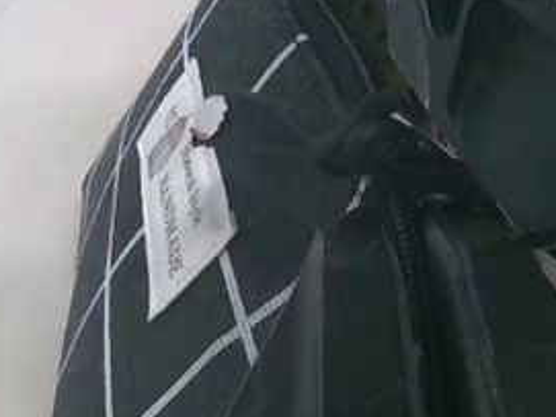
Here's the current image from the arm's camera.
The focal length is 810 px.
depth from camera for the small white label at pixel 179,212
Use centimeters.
About 16.0 centimeters from the camera.
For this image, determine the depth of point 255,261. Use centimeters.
Close to 13.0 centimeters.
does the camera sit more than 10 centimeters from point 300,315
No.
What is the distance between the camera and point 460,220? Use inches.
3.1 inches, roughly.
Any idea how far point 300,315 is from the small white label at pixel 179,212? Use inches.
3.6 inches or so.
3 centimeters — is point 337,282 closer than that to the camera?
No.
